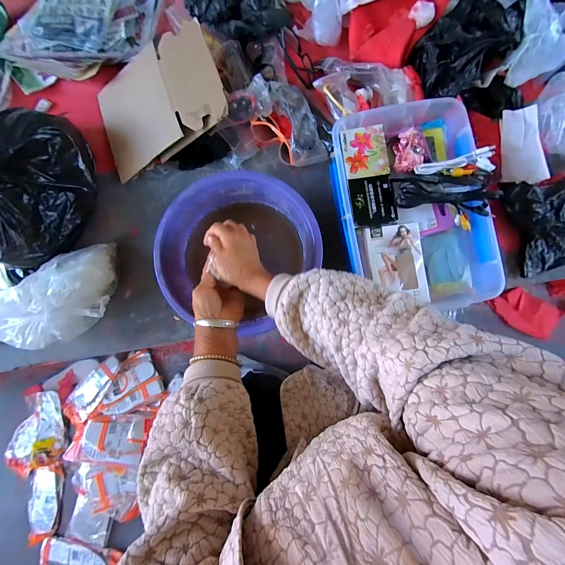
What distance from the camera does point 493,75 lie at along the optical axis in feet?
1.77

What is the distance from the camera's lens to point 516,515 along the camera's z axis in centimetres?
10.2

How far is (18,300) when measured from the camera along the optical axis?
49.5 cm

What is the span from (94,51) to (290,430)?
2.903 feet

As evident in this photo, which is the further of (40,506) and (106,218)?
(40,506)

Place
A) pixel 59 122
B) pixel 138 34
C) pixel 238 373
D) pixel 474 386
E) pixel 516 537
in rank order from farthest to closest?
1. pixel 138 34
2. pixel 59 122
3. pixel 238 373
4. pixel 474 386
5. pixel 516 537

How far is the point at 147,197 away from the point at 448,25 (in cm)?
69.6

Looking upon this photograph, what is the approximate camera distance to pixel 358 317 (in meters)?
0.30

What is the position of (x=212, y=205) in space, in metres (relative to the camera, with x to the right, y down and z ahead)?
(-0.142, -0.155, 0.555)

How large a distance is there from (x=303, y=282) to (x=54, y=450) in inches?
33.97

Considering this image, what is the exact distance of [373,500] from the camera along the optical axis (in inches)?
6.42

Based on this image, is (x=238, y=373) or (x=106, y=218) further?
(x=106, y=218)

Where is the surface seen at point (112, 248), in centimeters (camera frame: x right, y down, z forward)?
(-37.3, -7.5, 59.9)

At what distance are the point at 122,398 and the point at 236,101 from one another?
2.527 ft

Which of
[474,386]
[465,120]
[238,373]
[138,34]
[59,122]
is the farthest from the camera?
[138,34]

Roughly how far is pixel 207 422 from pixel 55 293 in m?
0.42

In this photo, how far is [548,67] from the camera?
51.9 cm

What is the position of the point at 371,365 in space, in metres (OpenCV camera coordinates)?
(0.087, 0.081, 0.267)

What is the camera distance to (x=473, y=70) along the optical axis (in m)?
0.49

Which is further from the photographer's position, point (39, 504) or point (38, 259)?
point (39, 504)

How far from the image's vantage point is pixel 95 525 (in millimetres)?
691

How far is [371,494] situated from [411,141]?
0.52 meters

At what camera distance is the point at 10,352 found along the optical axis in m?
0.59
